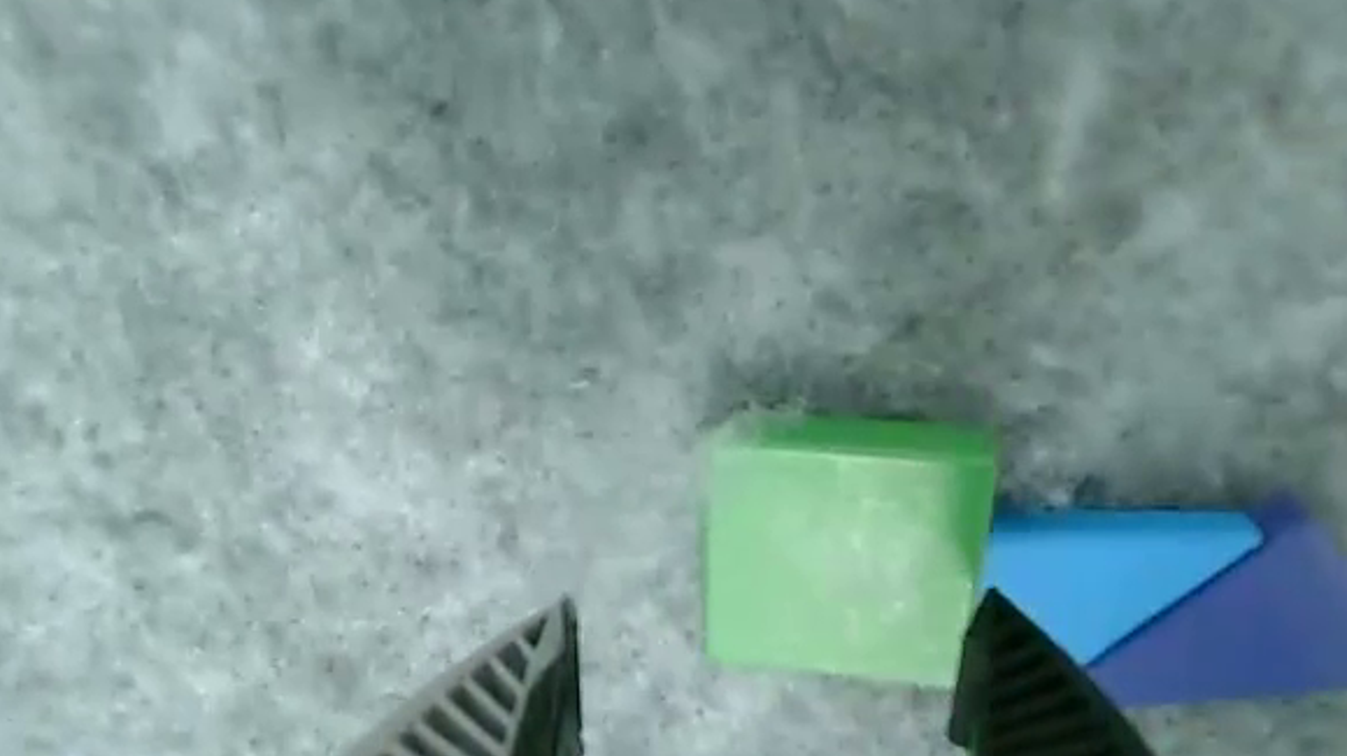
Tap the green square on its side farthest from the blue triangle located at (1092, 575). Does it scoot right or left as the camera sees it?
Right

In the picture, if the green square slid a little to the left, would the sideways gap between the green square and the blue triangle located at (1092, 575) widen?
Yes

